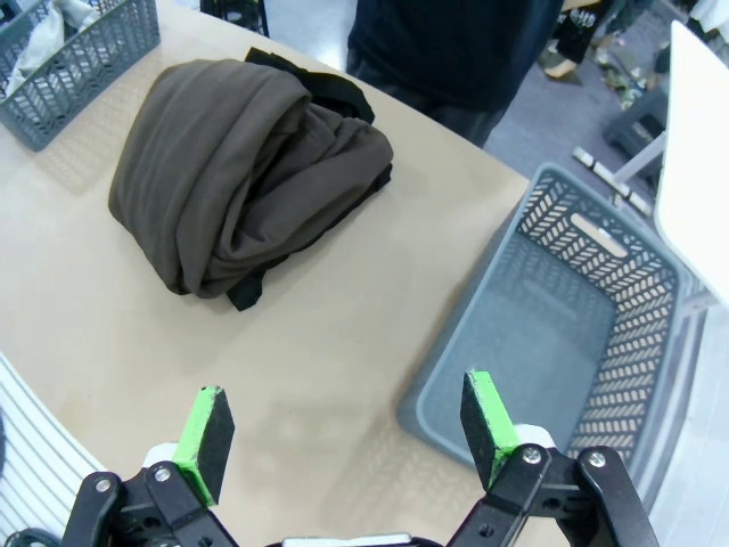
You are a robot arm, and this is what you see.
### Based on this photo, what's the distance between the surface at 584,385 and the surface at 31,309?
0.684 meters

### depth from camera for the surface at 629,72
2.101 meters

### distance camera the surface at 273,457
0.384 meters

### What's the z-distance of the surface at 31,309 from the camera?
0.387 meters

